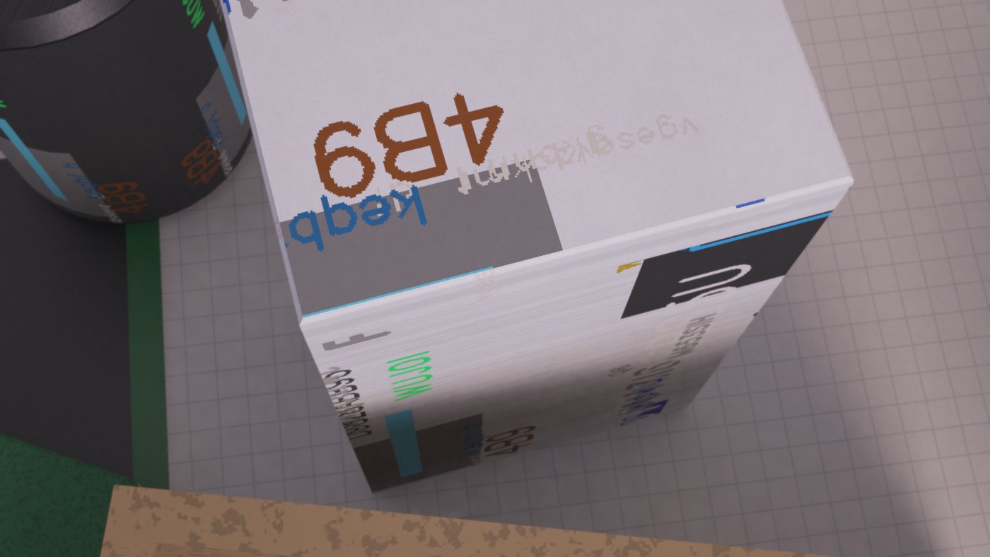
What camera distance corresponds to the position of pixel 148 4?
0.913 ft

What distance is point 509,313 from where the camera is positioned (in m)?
0.22

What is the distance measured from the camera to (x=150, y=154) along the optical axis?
32.9cm

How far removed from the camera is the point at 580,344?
0.25 metres

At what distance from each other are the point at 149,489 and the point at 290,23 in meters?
0.09

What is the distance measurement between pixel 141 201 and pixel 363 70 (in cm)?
16.5

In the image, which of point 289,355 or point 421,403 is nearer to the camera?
point 421,403

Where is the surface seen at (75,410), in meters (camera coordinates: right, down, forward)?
(-0.115, 0.036, 0.351)

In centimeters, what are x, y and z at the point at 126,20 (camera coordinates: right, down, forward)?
(-7.9, -5.6, 27.6)

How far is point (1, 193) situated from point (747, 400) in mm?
222

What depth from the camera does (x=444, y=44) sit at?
20.8 cm

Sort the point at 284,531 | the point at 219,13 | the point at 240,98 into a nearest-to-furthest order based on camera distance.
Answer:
1. the point at 284,531
2. the point at 219,13
3. the point at 240,98

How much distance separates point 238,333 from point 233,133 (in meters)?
0.06

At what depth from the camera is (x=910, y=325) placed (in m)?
0.36

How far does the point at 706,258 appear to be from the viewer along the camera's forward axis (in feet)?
0.72

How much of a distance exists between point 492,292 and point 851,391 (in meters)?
0.19

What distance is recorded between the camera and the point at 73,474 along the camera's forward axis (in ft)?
1.04

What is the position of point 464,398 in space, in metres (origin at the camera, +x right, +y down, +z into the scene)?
(-0.006, 0.025, 0.269)

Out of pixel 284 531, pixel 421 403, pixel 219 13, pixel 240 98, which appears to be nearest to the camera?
pixel 284 531

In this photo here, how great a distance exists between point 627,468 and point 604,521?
16 mm

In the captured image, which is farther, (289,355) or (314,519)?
(289,355)

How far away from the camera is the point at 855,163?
0.38 meters
